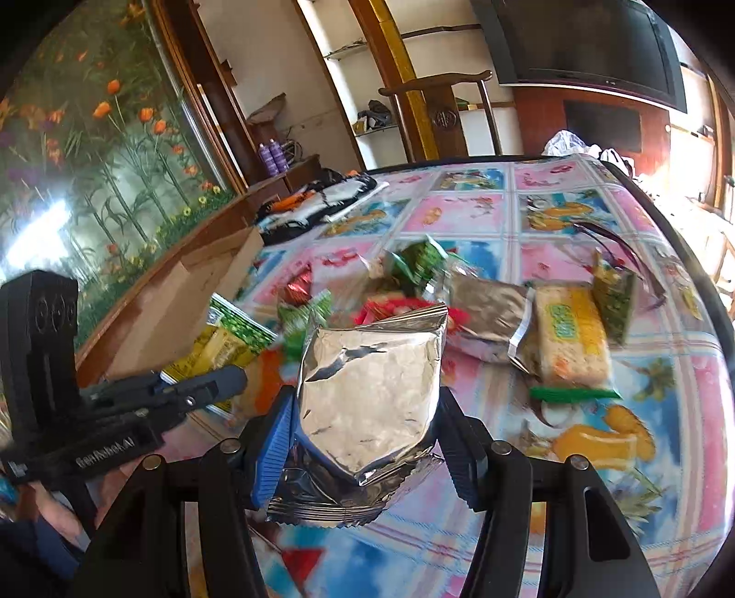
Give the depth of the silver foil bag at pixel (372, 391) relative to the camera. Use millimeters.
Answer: 102 millimeters
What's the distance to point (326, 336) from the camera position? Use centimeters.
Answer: 11.4 centimeters
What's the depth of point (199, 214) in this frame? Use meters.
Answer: 1.170 meters
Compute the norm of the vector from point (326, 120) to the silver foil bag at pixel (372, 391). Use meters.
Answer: 1.854 meters
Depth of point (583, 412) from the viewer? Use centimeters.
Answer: 12.3 centimeters
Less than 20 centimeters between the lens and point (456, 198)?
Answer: No
